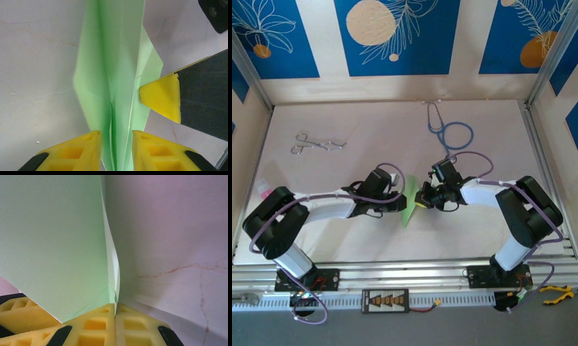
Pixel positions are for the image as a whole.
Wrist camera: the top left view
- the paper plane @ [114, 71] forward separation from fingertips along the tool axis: 46 millimetres.
